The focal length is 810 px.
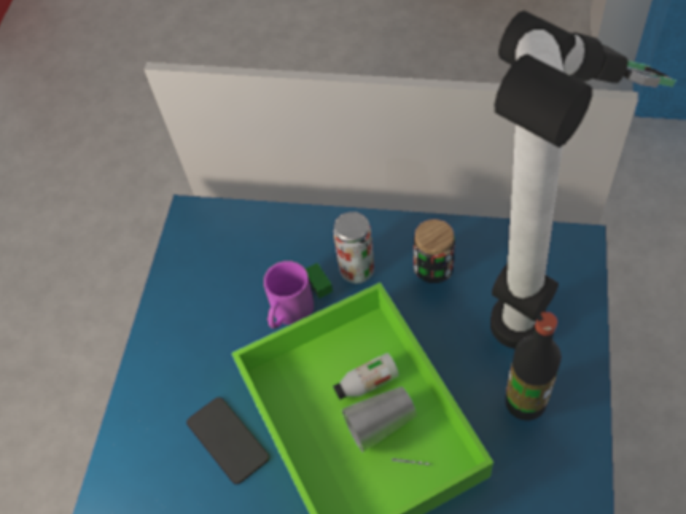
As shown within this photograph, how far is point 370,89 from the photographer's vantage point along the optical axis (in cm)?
156.0

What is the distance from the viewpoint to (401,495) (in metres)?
1.366

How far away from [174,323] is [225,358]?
5.19 inches

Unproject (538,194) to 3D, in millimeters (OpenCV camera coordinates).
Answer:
(267, -85, 1094)

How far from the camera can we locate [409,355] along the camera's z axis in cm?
151.0

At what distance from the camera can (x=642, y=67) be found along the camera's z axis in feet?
4.566

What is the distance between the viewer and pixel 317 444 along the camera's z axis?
1431mm

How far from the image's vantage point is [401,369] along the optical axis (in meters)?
1.496

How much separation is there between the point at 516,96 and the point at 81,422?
1678 millimetres

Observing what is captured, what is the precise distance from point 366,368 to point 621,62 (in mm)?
673

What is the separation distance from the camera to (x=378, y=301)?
155.2 cm

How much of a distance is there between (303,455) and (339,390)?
13.0 cm

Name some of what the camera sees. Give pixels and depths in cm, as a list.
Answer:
- mug (284,285): 159.5 cm
- cup (379,417): 136.8 cm
- jar (354,247): 150.2 cm
- phone (228,441): 144.5 cm

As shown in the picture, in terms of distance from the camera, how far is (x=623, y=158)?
100.52 inches

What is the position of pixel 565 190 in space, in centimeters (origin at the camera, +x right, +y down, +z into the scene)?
(47.8, -14.4, 171.5)
